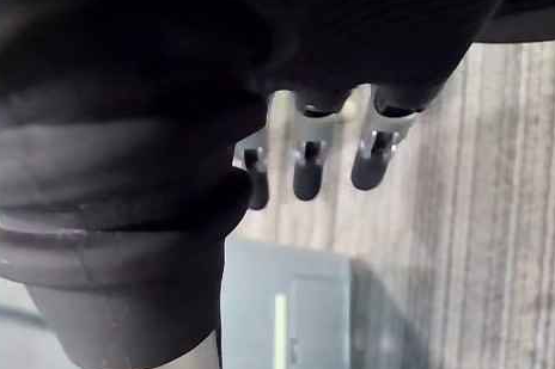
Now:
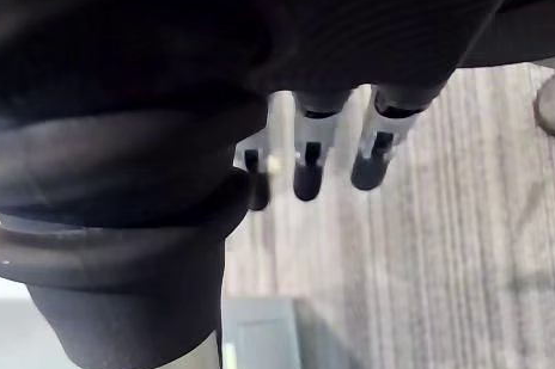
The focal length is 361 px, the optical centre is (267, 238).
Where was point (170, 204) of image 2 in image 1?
on the gripper
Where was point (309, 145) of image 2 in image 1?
on the gripper
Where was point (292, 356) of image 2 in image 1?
[341, 316]
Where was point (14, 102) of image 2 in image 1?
on the gripper
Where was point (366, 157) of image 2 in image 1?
on the gripper
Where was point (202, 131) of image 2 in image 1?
on the gripper
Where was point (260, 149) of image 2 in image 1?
on the gripper
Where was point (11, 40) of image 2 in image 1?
on the gripper
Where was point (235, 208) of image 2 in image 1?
on the gripper
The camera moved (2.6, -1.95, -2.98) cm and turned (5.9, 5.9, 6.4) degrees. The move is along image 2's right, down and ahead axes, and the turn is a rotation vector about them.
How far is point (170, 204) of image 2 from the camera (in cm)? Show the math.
In image 1: it moves with the camera, so can't triangulate
Depth by eye ≈ 5.7 cm
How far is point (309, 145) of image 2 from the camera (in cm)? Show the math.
In image 1: it moves with the camera, so can't triangulate
Depth by eye ≈ 15.4 cm
